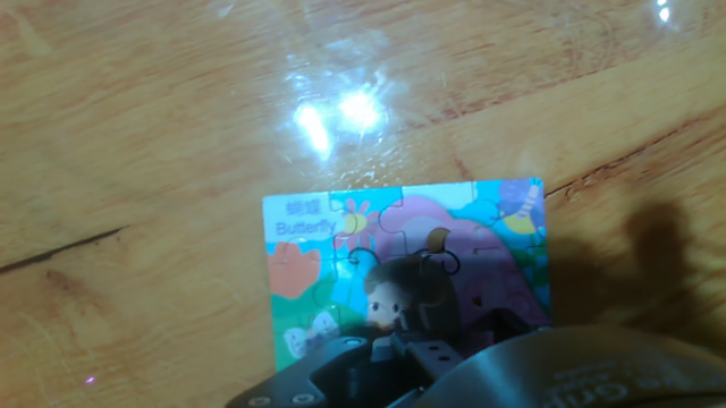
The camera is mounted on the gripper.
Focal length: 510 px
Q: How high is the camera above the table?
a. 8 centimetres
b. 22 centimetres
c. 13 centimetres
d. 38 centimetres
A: b.
